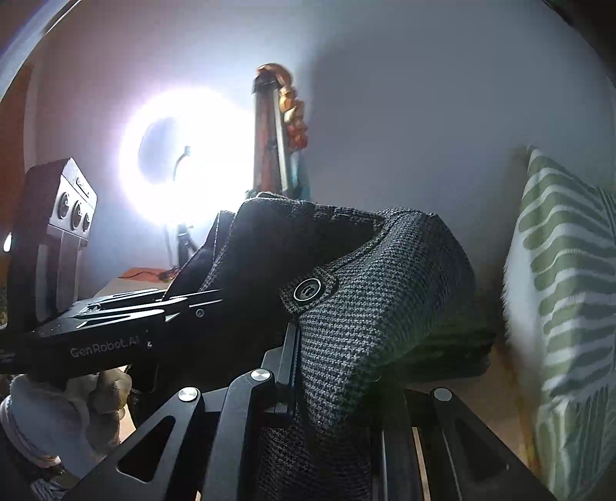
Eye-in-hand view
<question>How much distance separates the camera from the tripod at x=184, y=248, in cm? Just the number.</question>
<answer>50.7</answer>
<question>What margin of depth does the spot at x=139, y=281 have over the pants at x=381, y=293, in cm? Just the number.</question>
<answer>54.1</answer>
<question>farther from camera: the spot at x=345, y=182 than the spot at x=145, y=278?</question>
<answer>nope</answer>
<question>How far does the camera sit from the spot at x=197, y=116, in cm? Just the number.</question>
<answer>44.7</answer>
<question>Which one is farther, camera-wise: the spot at x=245, y=147 or the spot at x=343, y=400?</question>
<answer>spot at x=245, y=147</answer>
